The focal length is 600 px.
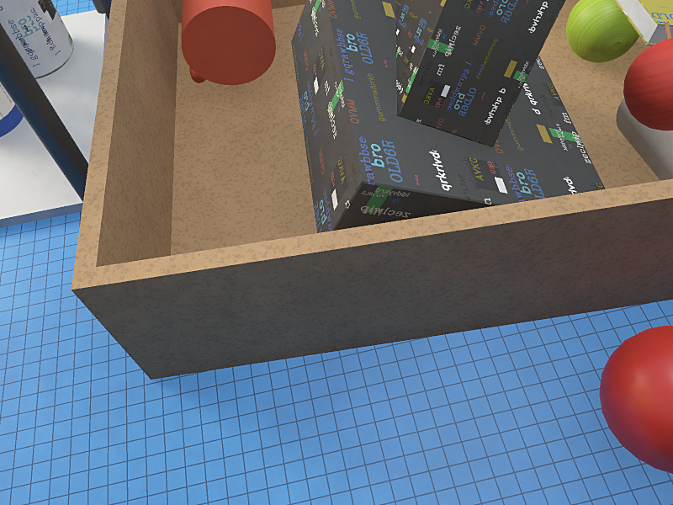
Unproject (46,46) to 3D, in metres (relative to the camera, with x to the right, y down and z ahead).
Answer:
(-0.268, -0.190, 0.557)

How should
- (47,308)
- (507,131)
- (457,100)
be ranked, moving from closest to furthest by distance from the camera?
(457,100), (507,131), (47,308)

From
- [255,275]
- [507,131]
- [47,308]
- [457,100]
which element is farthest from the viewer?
[47,308]

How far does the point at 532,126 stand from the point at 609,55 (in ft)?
0.566

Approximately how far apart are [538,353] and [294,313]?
164 millimetres

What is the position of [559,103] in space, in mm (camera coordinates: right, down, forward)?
(159, -106, 430)

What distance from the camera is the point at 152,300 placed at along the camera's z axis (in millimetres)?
324

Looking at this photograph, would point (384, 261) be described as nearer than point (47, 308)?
Yes

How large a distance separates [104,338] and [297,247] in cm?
19.6

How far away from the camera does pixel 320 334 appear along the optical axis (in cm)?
38.2

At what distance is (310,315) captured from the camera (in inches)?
14.14

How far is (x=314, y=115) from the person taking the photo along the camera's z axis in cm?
39.0

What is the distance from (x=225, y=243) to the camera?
45.9 cm

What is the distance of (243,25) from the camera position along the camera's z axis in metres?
0.480

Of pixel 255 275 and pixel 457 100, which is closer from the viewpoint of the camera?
pixel 255 275

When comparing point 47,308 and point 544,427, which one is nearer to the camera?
point 544,427

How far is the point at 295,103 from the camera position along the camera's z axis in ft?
1.766

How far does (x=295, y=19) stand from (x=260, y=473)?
1.446ft

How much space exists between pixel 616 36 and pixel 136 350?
17.43 inches

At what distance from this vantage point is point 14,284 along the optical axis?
0.457m

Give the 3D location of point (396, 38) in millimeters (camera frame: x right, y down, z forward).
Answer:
(40, -141, 397)

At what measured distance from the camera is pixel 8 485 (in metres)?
0.373

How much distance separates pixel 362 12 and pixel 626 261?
231 mm
